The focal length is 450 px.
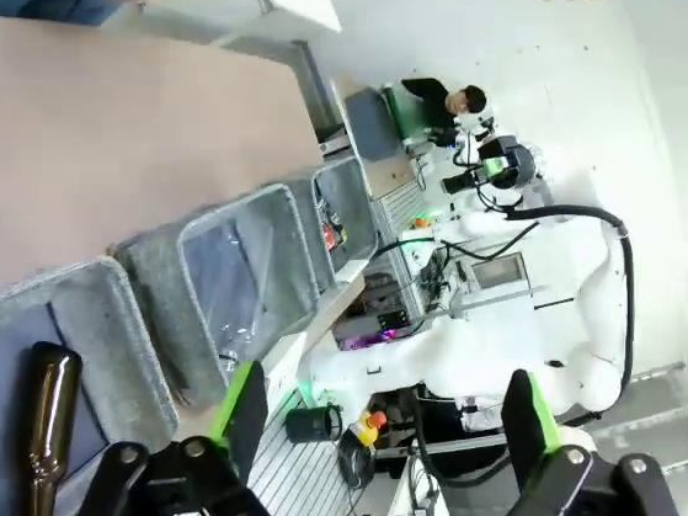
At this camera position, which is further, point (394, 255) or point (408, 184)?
point (408, 184)

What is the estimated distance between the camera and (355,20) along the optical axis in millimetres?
3291

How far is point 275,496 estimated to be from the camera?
2.654 ft

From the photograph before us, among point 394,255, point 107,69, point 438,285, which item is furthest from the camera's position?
point 438,285

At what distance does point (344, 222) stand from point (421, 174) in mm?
1965

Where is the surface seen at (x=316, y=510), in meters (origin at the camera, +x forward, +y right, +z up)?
(0.913, -0.066, -0.578)

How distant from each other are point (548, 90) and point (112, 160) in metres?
3.208

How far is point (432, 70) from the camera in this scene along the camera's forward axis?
3201mm

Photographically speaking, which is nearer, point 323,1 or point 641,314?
point 323,1

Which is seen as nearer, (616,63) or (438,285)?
(438,285)

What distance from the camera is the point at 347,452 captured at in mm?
1073

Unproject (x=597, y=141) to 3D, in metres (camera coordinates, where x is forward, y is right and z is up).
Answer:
(2.863, 1.866, 0.877)

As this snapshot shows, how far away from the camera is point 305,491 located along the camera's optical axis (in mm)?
903

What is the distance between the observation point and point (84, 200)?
449mm

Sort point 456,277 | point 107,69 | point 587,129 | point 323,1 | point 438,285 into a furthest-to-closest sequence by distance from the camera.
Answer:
point 587,129 > point 456,277 > point 438,285 > point 323,1 > point 107,69

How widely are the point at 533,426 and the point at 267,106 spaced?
0.905 metres

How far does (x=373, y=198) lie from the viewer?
1943 mm

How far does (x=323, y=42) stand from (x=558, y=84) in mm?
1919

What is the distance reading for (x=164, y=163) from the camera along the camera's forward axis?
0.585m

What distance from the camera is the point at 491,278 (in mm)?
2706

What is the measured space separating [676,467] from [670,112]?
2.429 m

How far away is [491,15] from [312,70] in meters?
1.573

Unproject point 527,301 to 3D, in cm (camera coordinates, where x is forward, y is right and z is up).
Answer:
(192.1, 83.7, -19.4)
